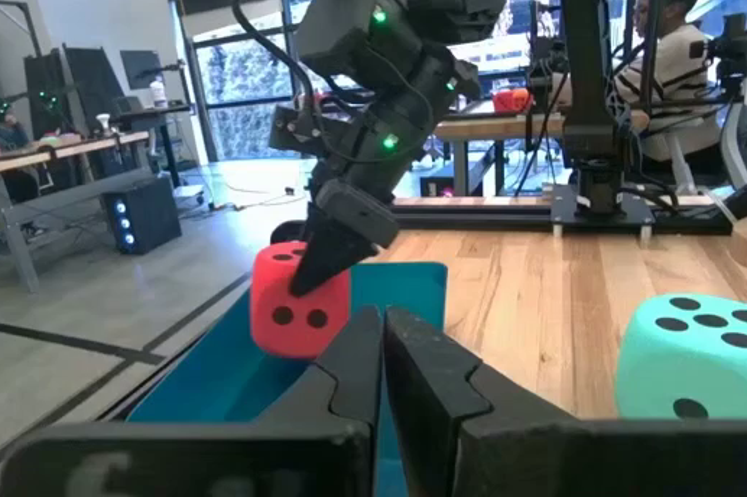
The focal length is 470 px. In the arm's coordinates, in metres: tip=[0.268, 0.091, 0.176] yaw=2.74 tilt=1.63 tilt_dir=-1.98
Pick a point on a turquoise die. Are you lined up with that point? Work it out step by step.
Turquoise die: at (710, 347)
Going straight down, the gripper lands: below the image
Offset right in the image ≈ 0.188 m
Offset up in the image ≈ 0.136 m
Image right, in the arm's axes = (cos(yaw), sin(yaw)) = (cos(2.74), sin(2.74)) = (-0.920, 0.391)
Image up, in the arm's axes = (-sin(yaw), cos(yaw)) = (-0.391, -0.920)
Move = offset right × image right + offset up × image up = 0.188 × (-0.920, 0.391) + 0.136 × (-0.391, -0.920) = (-0.226, -0.052) m
New position = tip + move = (0.268, 0.091) + (-0.226, -0.052) = (0.042, 0.039) m
Distance to move = √((-0.226)² + (-0.052)²) = 0.232 m
Lined up (within 0.02 m)? 0.232 ≥ 0.02, so no
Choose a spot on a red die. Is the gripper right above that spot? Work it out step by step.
Red die: at (296, 324)
Going straight down, the gripper lands: below the image
Offset right in the image ≈ -0.061 m
Offset up in the image ≈ 0.237 m
Image right, in the arm's axes = (cos(yaw), sin(yaw)) = (cos(2.74), sin(2.74)) = (-0.920, 0.391)
Image up, in the arm's axes = (-sin(yaw), cos(yaw)) = (-0.391, -0.920)
Move = offset right × image right + offset up × image up = -0.061 × (-0.920, 0.391) + 0.237 × (-0.391, -0.920) = (-0.037, -0.242) m
New position = tip + move = (0.268, 0.091) + (-0.037, -0.242) = (0.231, -0.151) m
Distance to move = √((-0.037)² + (-0.242)²) = 0.245 m
Lined up (within 0.02 m)? 0.245 ≥ 0.02, so no
